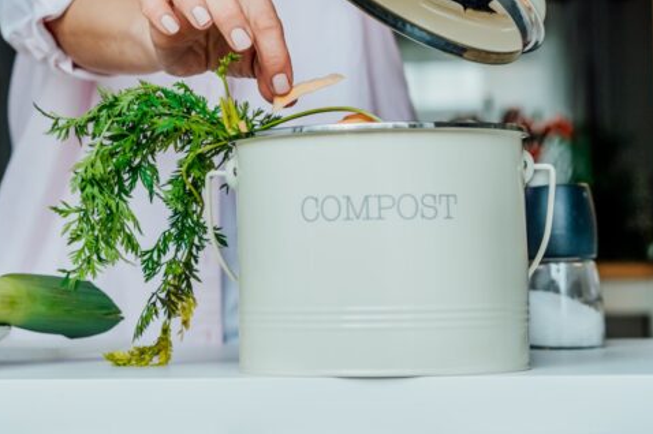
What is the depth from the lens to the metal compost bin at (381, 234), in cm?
66.5
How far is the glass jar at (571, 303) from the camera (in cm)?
93.5
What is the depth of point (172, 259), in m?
0.789
